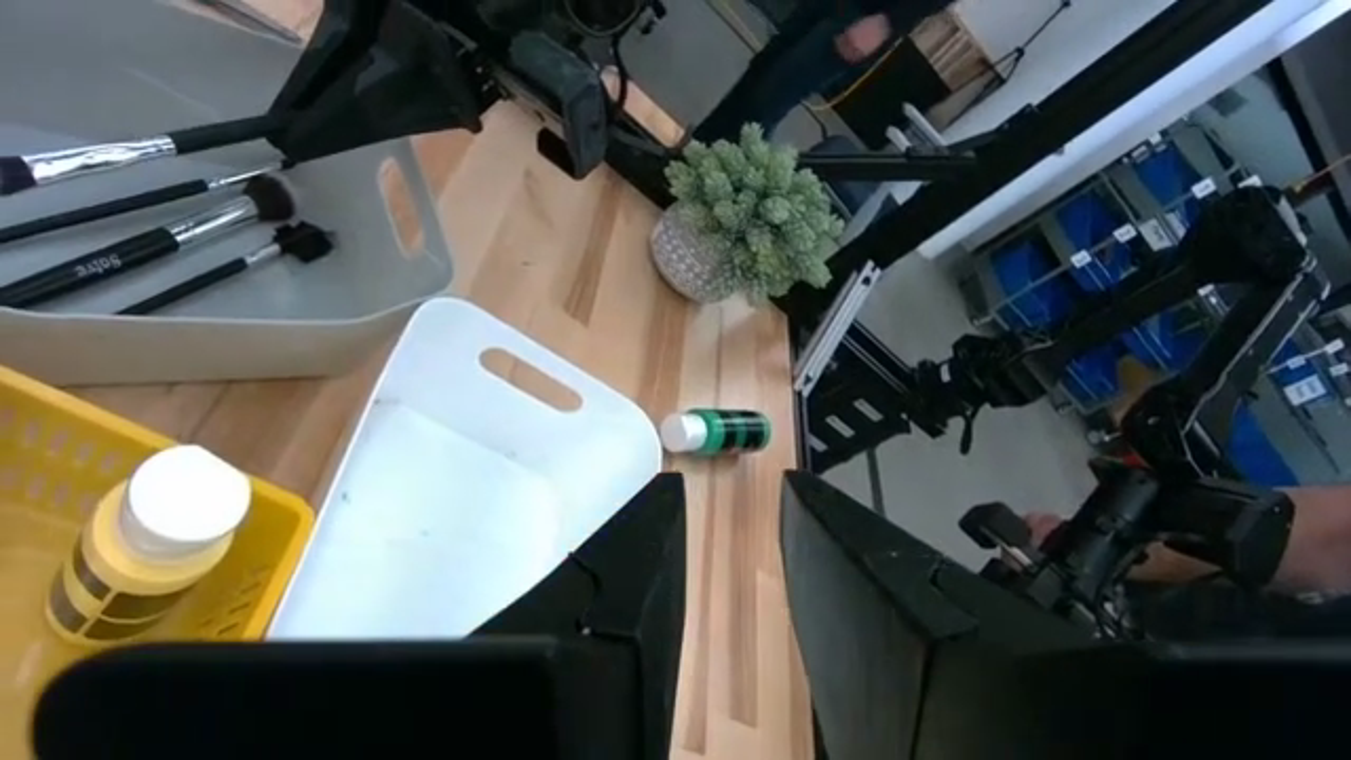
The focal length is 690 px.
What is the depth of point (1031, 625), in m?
0.060
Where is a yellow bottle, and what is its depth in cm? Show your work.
Pixel: (153, 545)
Edges: (101, 502), (186, 590)
Size in the image = sqrt((186 - 101)**2 + (590 - 502)**2) = 122 px
Real size ~ 3.2 cm
Depth = focal length * real size / size in the image = 690 * 3.2 / 122 = 18.1 cm
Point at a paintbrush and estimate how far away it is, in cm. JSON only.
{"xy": [264, 203], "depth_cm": 34.4}
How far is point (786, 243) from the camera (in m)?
0.544
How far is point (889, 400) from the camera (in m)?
0.823
